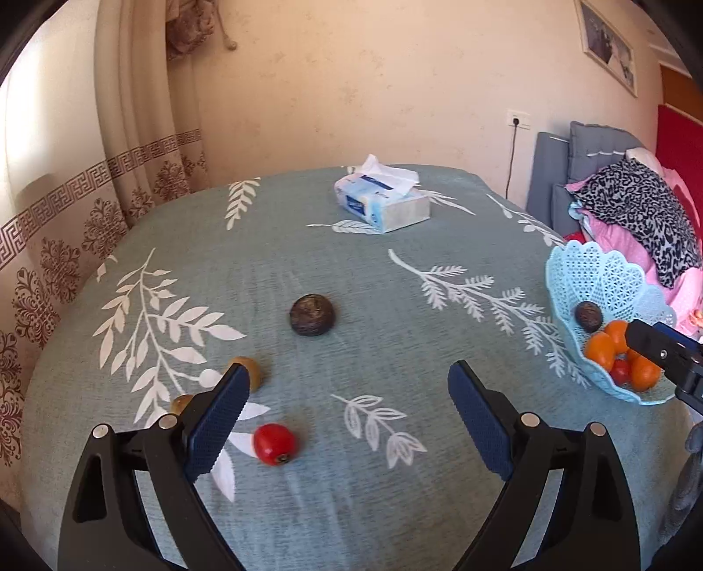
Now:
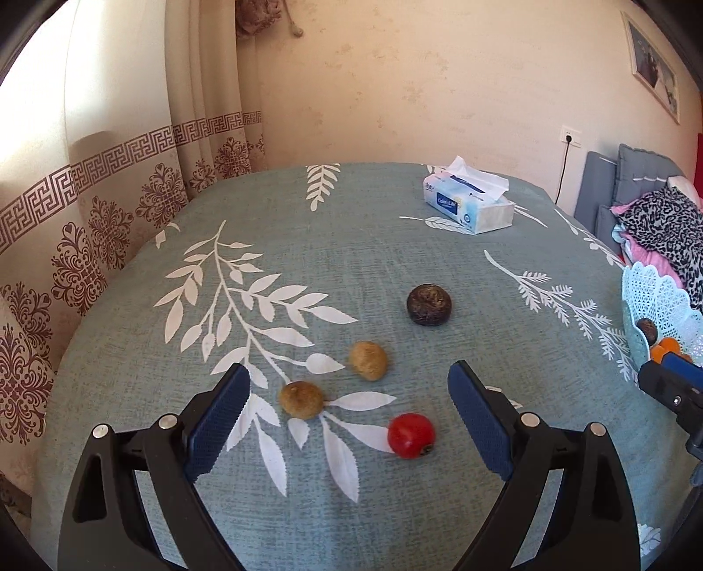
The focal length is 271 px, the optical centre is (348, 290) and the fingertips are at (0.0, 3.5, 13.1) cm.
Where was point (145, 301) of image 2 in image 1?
[86, 332]
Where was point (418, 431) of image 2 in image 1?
[276, 440]
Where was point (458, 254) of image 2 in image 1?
[358, 257]
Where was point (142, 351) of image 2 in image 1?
[84, 376]
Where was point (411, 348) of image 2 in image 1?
[291, 359]
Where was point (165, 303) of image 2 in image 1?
[100, 333]
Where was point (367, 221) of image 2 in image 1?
[275, 234]
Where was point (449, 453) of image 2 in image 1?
[318, 462]
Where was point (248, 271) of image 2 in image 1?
[164, 297]
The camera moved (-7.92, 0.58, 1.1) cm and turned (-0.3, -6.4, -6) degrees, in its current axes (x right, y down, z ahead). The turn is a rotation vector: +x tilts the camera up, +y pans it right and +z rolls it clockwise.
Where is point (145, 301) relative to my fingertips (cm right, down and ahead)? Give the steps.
In image 1: (86, 332)
Lens distortion: too large to triangulate
Depth ≈ 23.5 cm
Right of the camera ≈ -22.2 cm
Down from the camera ≈ 1.3 cm
From the fingertips = (right, down, depth) - fingertips = (-22.2, 1.3, 23.5) - (0.0, 3.5, 13.1) = (-22.2, -2.2, 10.4) cm
Would closing now pinch that exact spot? no
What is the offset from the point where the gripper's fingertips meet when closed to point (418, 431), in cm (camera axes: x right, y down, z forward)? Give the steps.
In image 1: (276, 440)
Lens distortion: too large to triangulate
Depth ≈ 13.6 cm
Right of the camera ≈ 4.0 cm
Down from the camera ≈ 8.0 cm
From the fingertips = (right, down, depth) - fingertips = (4.0, 8.0, 13.6) - (0.0, 3.5, 13.1) = (4.0, 4.5, 0.5) cm
Would closing now pinch that exact spot? no
